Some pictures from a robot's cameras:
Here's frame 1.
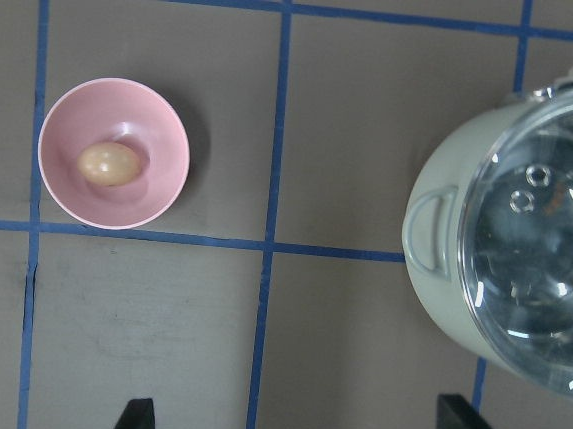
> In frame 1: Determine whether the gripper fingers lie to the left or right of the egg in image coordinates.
right
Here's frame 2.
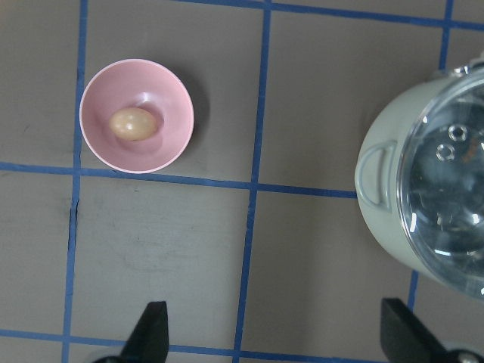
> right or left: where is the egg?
left
